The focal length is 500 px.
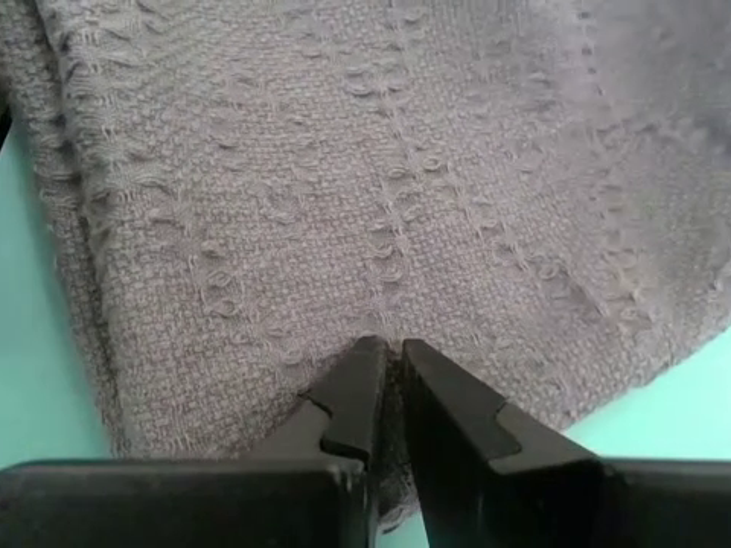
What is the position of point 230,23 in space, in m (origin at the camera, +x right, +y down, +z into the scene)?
(-0.035, -0.064, 0.124)

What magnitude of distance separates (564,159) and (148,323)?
0.119m

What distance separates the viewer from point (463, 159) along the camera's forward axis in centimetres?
13.2

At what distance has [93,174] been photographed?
0.323 feet

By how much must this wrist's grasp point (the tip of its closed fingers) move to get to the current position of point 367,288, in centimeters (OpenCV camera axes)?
(-0.4, -1.5, 0.3)

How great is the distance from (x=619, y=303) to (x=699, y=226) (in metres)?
0.043

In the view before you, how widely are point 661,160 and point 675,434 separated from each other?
0.264 ft

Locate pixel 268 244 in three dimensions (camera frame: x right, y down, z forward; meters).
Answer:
(-0.022, -0.007, 0.108)

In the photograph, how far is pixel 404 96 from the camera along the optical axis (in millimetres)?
133

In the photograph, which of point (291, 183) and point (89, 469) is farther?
point (291, 183)

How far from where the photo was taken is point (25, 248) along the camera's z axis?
96 mm

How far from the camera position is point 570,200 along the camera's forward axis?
0.458 ft

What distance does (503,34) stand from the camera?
5.87 inches

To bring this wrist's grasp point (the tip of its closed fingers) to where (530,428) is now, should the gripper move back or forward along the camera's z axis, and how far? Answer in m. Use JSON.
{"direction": "back", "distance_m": 0.043}

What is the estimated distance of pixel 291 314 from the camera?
105 millimetres

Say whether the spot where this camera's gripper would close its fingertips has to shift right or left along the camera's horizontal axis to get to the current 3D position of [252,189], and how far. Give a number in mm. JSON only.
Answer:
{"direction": "left", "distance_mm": 31}

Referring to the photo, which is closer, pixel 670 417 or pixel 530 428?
pixel 530 428

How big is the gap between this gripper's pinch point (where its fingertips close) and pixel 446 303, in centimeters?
2.0

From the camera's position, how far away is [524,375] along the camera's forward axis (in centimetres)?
11.6

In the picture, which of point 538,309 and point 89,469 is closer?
point 89,469

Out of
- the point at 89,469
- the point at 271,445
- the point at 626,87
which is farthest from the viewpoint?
the point at 626,87

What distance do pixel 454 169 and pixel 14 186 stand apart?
10.3cm

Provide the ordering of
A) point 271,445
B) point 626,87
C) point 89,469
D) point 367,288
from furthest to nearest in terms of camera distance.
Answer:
1. point 626,87
2. point 367,288
3. point 271,445
4. point 89,469

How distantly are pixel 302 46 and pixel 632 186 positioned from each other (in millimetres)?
103

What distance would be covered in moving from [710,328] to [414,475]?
0.096 meters

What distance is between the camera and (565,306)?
0.125 metres

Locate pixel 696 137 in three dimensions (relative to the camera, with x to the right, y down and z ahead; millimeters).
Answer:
(105, -43, 160)
